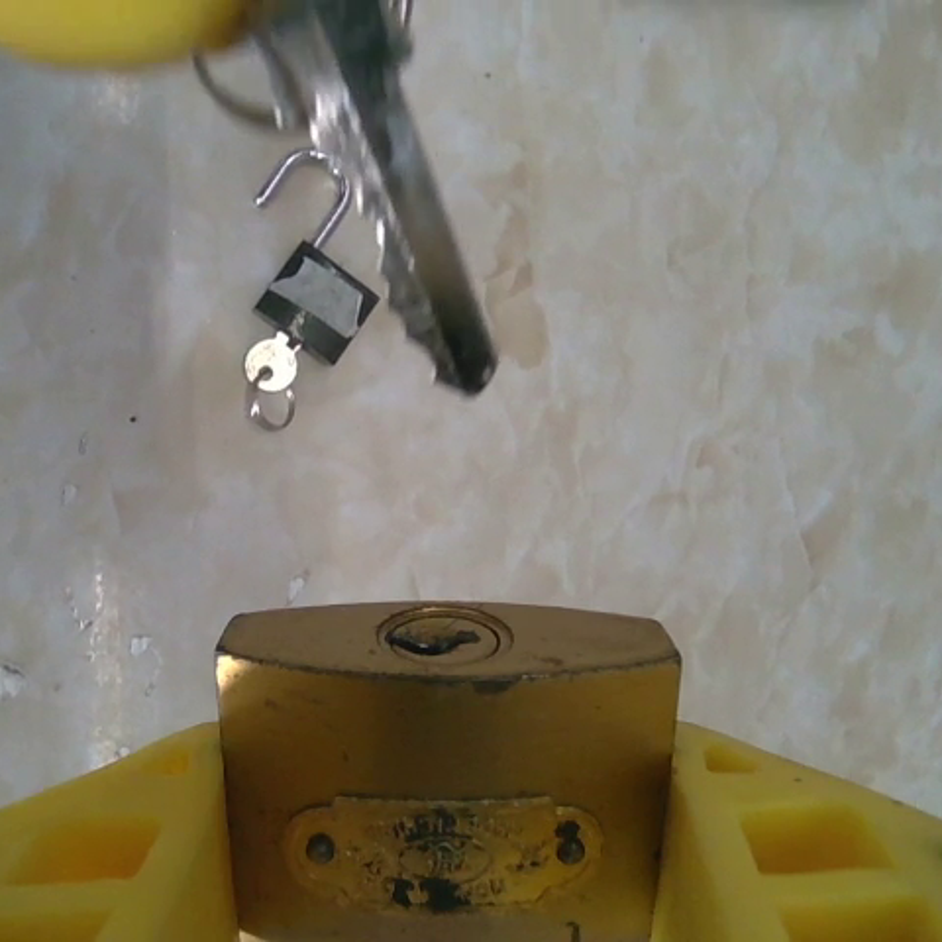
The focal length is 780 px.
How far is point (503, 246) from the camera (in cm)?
28.7
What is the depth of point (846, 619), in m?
0.384
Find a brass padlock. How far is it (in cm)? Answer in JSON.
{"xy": [448, 770], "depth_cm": 7.6}
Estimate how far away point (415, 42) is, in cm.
26.4
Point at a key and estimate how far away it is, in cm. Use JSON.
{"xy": [334, 53], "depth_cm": 5.1}
